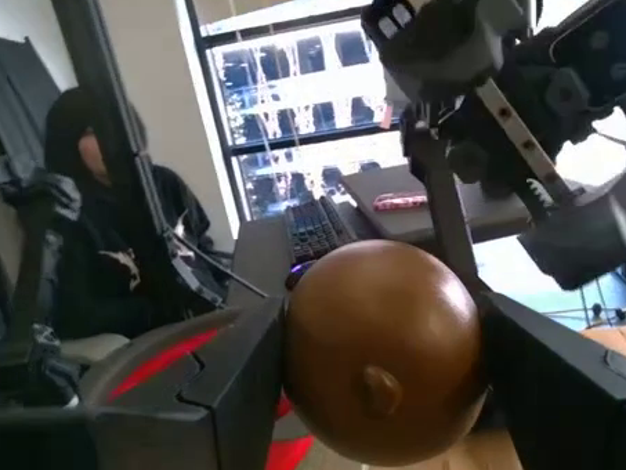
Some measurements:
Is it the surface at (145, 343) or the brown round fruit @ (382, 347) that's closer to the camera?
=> the brown round fruit @ (382, 347)
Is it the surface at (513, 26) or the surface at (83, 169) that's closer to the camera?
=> the surface at (513, 26)
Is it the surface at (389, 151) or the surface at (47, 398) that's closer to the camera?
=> the surface at (47, 398)
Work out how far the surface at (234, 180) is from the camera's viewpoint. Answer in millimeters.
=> 3718 millimeters
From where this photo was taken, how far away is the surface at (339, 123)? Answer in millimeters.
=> 3479 millimeters
